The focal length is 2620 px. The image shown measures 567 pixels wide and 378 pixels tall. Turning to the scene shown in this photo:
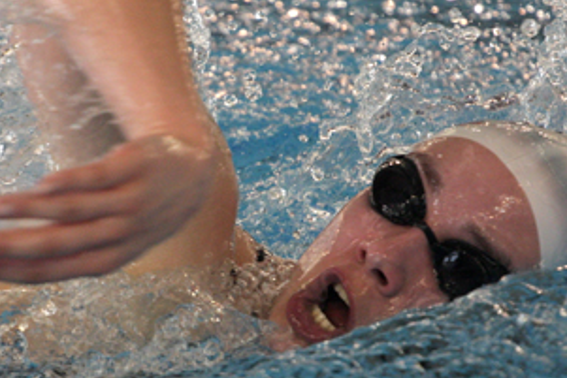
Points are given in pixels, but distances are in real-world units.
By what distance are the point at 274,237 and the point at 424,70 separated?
1189 mm

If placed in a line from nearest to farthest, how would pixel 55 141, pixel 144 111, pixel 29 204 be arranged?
pixel 29 204 < pixel 144 111 < pixel 55 141

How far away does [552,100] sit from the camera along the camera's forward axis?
539cm

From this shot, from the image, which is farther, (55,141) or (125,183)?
(55,141)

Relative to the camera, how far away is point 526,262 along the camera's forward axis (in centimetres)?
353

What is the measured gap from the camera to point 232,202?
140 inches

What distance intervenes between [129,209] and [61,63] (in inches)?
34.9

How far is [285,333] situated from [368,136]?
86.3 inches

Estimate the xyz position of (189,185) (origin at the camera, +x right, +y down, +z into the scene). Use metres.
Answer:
(-0.09, 0.00, 2.49)

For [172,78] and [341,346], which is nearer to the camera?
[172,78]

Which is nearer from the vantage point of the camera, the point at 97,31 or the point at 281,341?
the point at 97,31

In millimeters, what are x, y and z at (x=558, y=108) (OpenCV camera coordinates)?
(565, -166, 5390)

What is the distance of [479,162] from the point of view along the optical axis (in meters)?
3.58

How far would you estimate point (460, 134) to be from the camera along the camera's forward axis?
3.69m

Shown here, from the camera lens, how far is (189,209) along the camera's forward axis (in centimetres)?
250

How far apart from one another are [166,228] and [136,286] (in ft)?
3.26

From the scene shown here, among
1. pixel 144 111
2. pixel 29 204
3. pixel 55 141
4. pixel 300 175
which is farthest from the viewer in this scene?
pixel 300 175

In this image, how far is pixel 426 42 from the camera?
6.69 meters

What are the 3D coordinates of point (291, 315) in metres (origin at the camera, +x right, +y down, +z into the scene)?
(0.01, 0.17, 3.63)

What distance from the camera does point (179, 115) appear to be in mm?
2691

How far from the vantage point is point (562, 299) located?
11.9 ft

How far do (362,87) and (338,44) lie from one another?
0.64 metres

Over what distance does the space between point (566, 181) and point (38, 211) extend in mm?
1426
